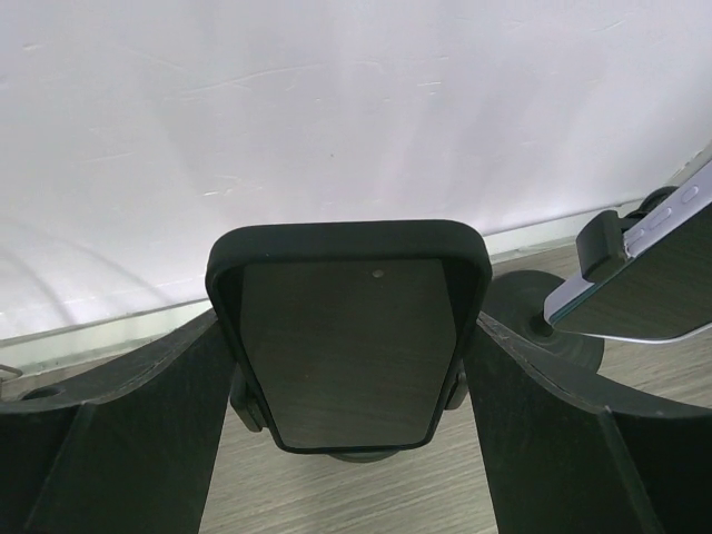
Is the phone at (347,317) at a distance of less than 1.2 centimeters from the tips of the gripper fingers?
no
